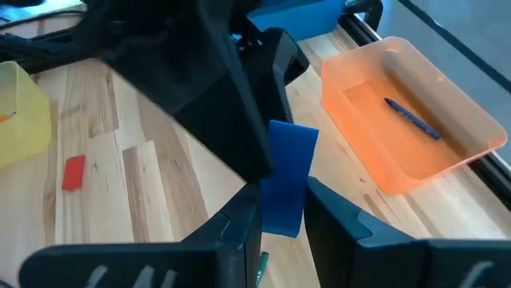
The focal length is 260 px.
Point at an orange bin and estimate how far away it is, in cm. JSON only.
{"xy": [416, 136], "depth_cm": 34.5}
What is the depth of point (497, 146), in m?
0.27
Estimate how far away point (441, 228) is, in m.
0.29
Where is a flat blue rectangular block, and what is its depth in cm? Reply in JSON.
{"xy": [286, 172], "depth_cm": 9.8}
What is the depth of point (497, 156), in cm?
30.8
